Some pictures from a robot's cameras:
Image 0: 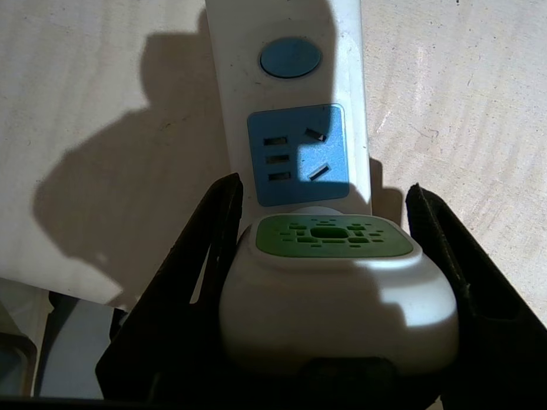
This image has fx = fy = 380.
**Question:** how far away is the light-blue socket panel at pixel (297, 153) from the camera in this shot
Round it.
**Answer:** 12 cm

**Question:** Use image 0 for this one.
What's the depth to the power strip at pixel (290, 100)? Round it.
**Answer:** 12 cm

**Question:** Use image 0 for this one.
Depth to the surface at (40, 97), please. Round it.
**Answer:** 15 cm

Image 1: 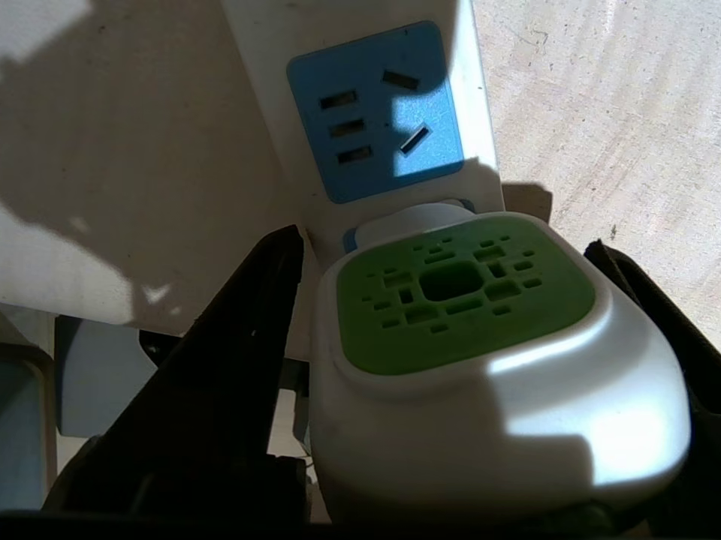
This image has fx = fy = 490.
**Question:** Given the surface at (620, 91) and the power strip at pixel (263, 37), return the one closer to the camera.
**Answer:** The power strip at pixel (263, 37)

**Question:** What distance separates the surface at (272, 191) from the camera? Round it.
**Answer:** 15 cm

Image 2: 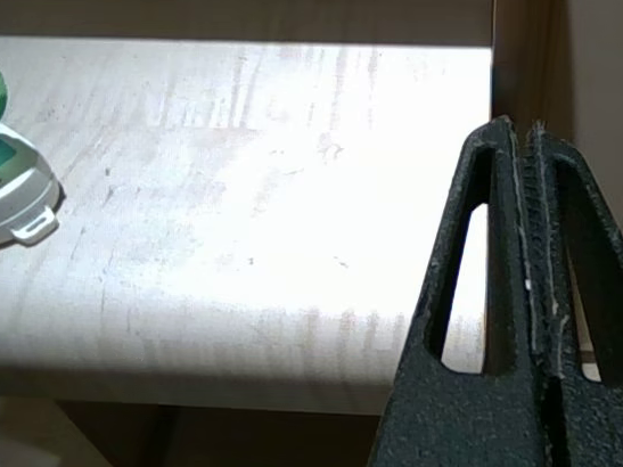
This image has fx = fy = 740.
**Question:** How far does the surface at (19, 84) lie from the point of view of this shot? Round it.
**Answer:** 48 cm

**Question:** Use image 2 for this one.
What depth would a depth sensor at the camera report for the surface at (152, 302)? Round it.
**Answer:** 38 cm

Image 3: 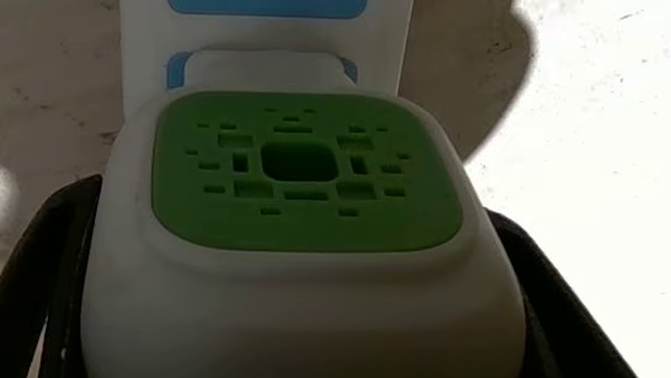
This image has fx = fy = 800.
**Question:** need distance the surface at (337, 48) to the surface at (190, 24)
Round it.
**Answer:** 3 cm

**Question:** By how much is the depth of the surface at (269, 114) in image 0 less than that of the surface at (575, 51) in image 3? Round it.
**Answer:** 7 cm

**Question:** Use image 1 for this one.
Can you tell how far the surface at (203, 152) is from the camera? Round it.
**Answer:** 15 cm

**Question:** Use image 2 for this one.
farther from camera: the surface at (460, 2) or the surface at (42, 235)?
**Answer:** The surface at (460, 2)

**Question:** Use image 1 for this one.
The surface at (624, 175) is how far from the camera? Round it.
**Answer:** 15 cm

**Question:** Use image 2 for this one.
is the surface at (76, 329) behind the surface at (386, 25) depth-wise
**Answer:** Nope

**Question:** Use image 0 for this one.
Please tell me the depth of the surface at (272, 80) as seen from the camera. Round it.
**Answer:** 12 cm

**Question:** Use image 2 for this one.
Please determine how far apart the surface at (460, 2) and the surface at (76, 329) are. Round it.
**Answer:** 30 cm

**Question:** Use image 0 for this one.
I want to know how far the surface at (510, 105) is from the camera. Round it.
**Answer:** 13 cm

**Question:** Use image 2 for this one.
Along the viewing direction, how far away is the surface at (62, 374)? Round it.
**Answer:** 40 cm

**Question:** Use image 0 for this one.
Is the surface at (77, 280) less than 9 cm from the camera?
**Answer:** Nope

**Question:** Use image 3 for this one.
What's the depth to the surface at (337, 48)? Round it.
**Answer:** 15 cm

